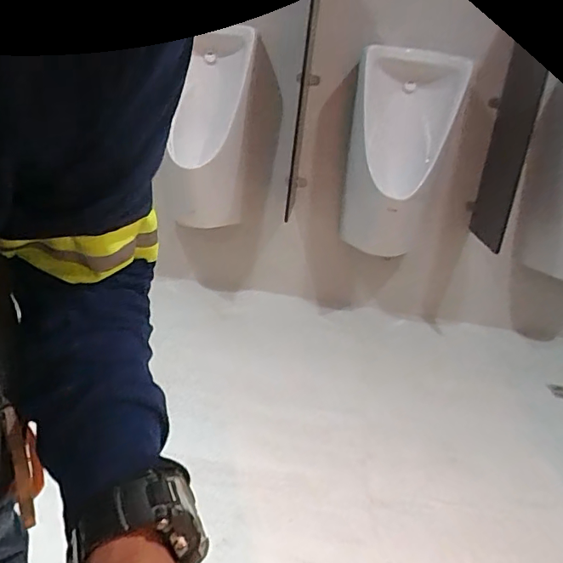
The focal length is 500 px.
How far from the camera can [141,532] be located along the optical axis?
24.9 centimetres

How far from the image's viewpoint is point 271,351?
222.9 centimetres

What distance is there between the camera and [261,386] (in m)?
2.01

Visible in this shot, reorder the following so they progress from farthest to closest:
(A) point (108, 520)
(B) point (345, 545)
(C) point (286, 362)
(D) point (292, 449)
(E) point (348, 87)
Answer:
(C) point (286, 362) → (E) point (348, 87) → (D) point (292, 449) → (B) point (345, 545) → (A) point (108, 520)

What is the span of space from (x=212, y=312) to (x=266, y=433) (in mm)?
853

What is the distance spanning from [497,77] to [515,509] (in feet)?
4.72

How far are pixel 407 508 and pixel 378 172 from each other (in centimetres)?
111.3

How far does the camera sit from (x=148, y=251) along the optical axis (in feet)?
1.30

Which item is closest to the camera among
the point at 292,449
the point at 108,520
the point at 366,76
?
the point at 108,520

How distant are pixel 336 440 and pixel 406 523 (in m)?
0.37

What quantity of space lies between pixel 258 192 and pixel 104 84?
74.90 inches

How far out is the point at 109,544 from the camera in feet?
0.80

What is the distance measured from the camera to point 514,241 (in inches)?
83.20

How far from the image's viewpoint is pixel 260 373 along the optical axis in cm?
210.1

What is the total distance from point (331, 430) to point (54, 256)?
1380 mm

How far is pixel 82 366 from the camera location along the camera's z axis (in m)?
0.32

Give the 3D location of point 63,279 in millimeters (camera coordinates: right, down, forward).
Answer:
(-156, -2, 355)

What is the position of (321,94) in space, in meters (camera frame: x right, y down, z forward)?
(0.160, -0.755, 2.014)

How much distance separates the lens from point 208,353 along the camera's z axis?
2162 mm

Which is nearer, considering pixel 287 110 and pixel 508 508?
pixel 508 508

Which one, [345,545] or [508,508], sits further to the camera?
[508,508]

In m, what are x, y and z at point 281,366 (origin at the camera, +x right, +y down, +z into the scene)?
(0.002, 0.367, 2.141)

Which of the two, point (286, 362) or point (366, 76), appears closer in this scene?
point (366, 76)
